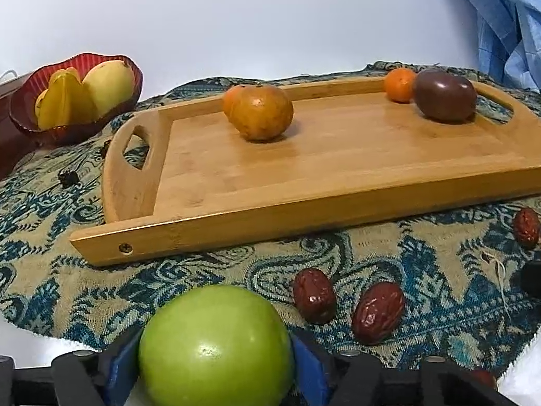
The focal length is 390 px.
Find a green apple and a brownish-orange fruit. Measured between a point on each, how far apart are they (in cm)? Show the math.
Green apple: pixel (216, 356), depth ≈ 11.2 cm
Brownish-orange fruit: pixel (263, 113), depth ≈ 29.9 cm
Offset in the image plane ≈ 14.1 cm
Depth offset = 29.9 - 11.2 = 18.7 cm
Distance = sqrt(offset in the image plane^2 + depth offset^2) = sqrt(14.1^2 + 18.7^2) = 23.4 cm
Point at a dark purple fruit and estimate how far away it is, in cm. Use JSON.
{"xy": [445, 95], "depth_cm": 28.8}
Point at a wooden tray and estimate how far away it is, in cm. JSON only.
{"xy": [325, 205], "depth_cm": 20.7}
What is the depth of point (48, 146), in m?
0.536
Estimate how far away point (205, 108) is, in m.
0.414
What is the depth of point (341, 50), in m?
0.702
